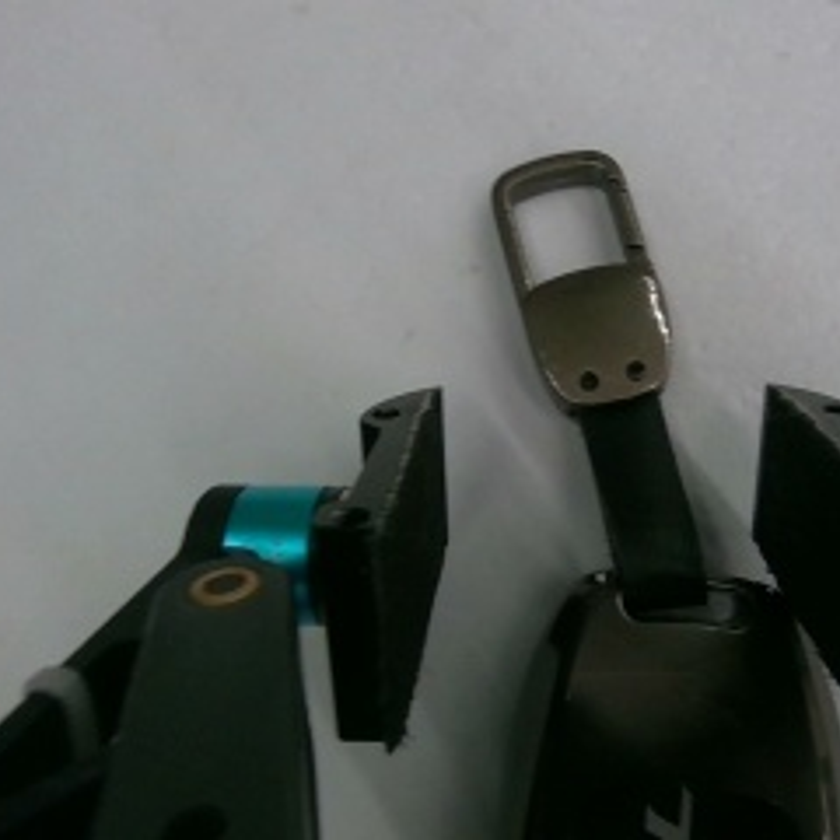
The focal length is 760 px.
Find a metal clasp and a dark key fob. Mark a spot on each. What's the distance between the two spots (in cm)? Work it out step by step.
Metal clasp: pixel (579, 264), depth ≈ 11.9 cm
Dark key fob: pixel (677, 698), depth ≈ 8.8 cm
Offset in the image plane ≈ 5.7 cm
Depth offset = 11.9 - 8.8 = 3.1 cm
Straight-line distance = √(offset in the image plane² + depth offset²) = √(5.7² + 3.1²) = 6.5 cm
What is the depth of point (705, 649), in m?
0.088
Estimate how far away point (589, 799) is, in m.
0.085
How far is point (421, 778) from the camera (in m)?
0.104
